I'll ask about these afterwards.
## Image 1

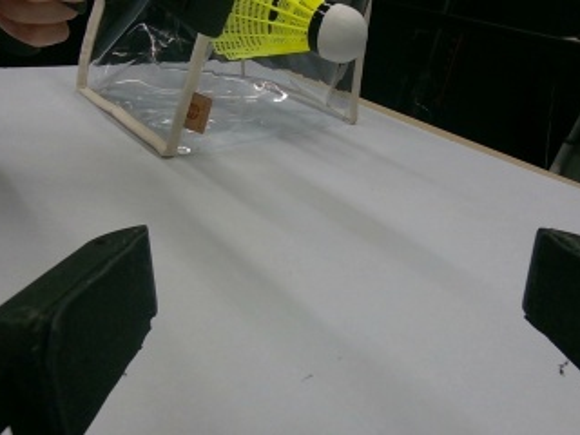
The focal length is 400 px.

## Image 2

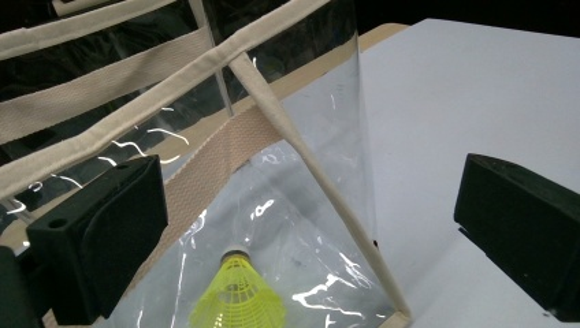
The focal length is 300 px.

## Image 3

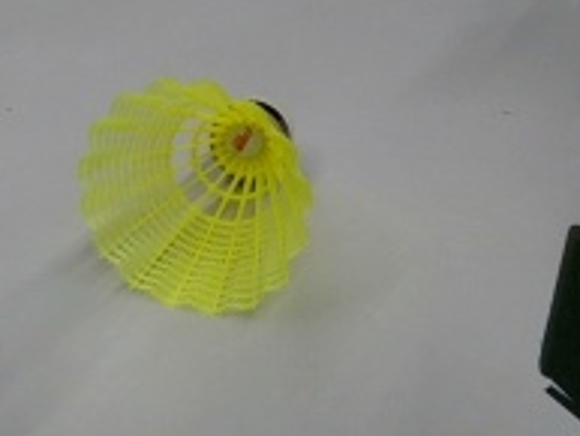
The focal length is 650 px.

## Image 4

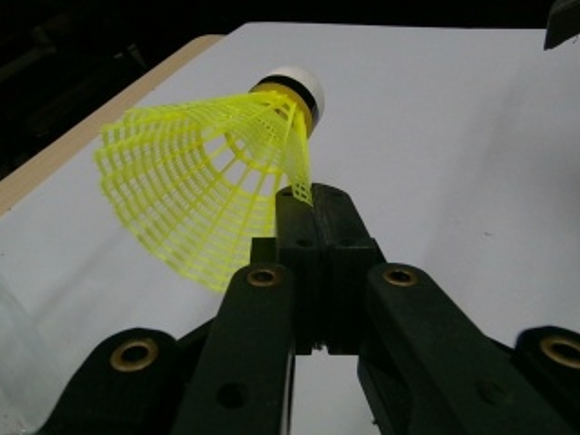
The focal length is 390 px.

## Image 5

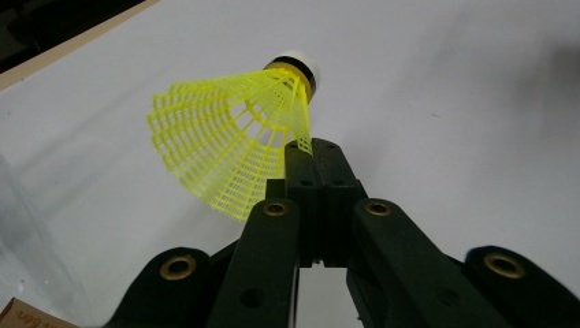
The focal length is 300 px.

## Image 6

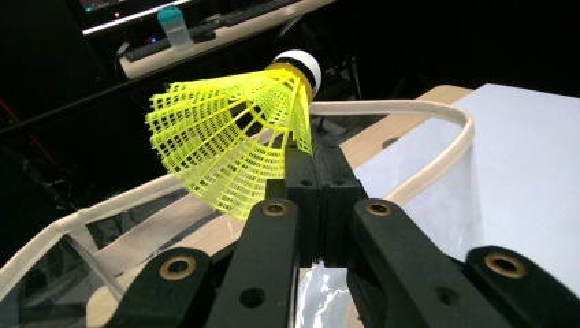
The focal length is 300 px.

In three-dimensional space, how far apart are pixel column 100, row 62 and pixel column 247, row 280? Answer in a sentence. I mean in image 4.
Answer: The vector from pixel column 100, row 62 to pixel column 247, row 280 has a length of 1328 millimeters.
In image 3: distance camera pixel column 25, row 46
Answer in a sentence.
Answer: Looking through the camera, pixel column 25, row 46 is about 311 millimeters away.
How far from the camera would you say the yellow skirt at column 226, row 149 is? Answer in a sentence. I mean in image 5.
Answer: The estimated depth of the yellow skirt at column 226, row 149 from the camera is 128 millimeters.
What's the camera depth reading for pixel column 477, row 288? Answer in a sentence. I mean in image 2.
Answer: The distance between the lens and pixel column 477, row 288 is 219 millimeters.
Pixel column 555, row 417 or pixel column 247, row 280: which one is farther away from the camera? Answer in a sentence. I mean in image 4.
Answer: For pixel column 555, row 417 versus pixel column 247, row 280, the deeper object is pixel column 247, row 280.
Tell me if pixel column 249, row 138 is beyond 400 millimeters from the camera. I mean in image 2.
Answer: no
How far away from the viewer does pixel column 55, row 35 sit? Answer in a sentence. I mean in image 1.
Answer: Pixel column 55, row 35 appears at a camera distance of 240 millimeters.
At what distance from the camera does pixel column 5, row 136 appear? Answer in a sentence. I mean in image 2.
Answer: From where the picture was taken, pixel column 5, row 136 is about 196 millimeters away.
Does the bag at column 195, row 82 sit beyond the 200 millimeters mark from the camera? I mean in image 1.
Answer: yes
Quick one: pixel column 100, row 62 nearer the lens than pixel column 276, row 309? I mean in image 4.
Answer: no
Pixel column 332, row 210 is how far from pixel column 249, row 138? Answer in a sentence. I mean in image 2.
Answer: Pixel column 332, row 210 lies at a distance from pixel column 249, row 138 of about 156 millimeters.
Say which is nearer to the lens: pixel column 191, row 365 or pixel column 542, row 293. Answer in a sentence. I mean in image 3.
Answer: Comparing pixel column 191, row 365 with pixel column 542, row 293, the nearer to the camera is pixel column 191, row 365.
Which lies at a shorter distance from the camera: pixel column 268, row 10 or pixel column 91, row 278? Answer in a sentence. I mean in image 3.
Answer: Between pixel column 91, row 278 and pixel column 268, row 10, the nearer to the camera turns out to be pixel column 91, row 278.
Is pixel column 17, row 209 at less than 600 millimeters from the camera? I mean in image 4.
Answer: yes
